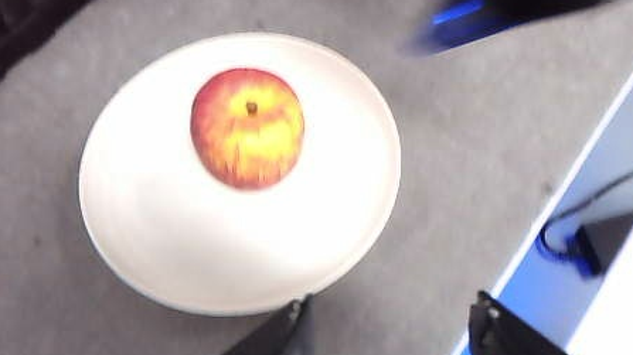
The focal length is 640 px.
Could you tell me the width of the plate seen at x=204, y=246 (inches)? 7.9 in or so.
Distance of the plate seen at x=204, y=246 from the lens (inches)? Maybe 15.9 in.
